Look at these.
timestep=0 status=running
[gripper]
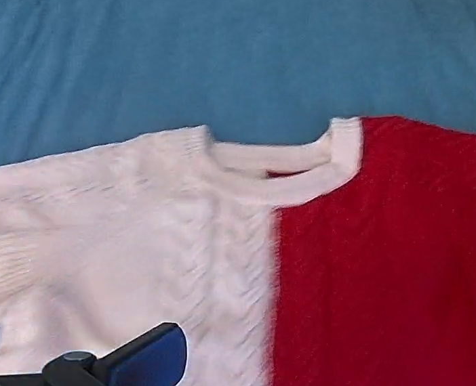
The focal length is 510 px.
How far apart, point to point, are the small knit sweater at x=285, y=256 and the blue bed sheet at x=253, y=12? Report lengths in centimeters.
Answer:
39.2
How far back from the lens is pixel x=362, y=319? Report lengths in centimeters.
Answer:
40.6
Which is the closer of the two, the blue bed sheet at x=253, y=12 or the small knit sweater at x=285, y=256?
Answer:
small knit sweater
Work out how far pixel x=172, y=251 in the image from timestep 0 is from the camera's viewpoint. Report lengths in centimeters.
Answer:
46.8
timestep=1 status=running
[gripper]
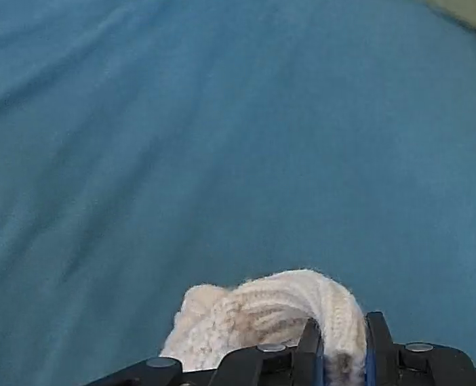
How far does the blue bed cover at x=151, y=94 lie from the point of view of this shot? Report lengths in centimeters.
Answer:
41.5
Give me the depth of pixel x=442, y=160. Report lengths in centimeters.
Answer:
51.9
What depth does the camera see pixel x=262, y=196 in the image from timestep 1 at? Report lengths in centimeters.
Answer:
39.6
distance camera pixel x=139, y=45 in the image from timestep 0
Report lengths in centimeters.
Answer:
69.7
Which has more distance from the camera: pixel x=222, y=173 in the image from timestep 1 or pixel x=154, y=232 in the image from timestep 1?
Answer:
pixel x=222, y=173 in the image from timestep 1
